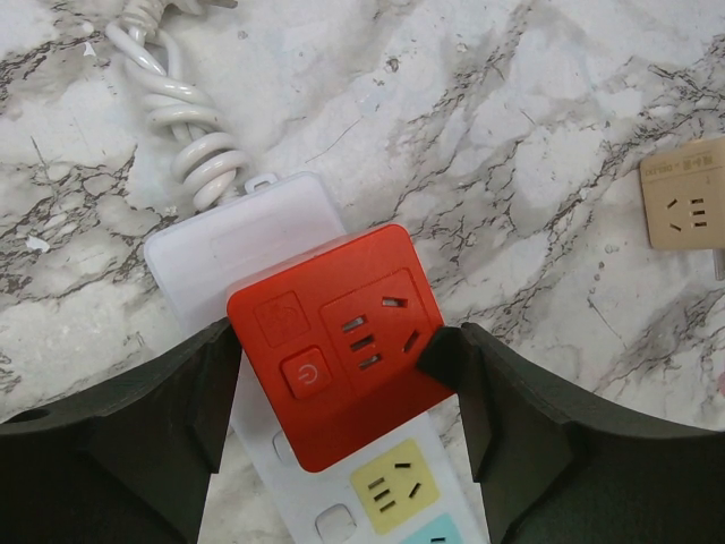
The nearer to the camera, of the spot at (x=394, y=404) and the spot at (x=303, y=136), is the spot at (x=394, y=404).
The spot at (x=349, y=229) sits 224 millimeters from the camera.
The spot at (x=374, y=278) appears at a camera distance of 132 millimeters.
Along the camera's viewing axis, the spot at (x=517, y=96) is 248 millimeters out.
